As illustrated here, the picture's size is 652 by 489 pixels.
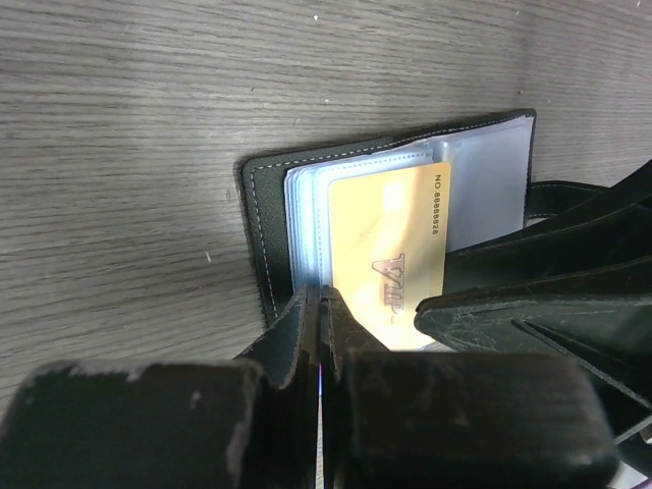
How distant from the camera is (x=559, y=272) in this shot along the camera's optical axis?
0.533ft

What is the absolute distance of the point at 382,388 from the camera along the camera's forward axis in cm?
3.3

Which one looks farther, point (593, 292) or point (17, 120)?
point (593, 292)

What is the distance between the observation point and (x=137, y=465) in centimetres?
2.9

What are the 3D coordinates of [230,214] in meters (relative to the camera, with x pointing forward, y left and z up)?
(0.132, 0.032, 0.011)

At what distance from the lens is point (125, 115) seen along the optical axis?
10.8 centimetres

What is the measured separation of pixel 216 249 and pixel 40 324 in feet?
0.174

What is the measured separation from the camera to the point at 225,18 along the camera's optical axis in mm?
114

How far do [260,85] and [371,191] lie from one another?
0.172 feet

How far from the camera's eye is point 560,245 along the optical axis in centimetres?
15.7

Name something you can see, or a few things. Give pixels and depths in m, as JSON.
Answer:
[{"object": "yellow-orange credit card", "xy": [387, 256], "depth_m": 0.158}, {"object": "card holder", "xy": [267, 218], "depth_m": 0.136}]

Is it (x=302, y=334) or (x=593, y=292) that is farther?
(x=593, y=292)

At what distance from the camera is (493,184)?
0.624 ft

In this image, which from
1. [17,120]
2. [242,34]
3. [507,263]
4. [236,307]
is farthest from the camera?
[507,263]

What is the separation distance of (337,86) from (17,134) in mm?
95

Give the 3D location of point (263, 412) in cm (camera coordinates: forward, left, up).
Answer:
(3.8, 0.6, -1.6)

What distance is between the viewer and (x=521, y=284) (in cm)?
14.0

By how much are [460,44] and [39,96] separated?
151mm
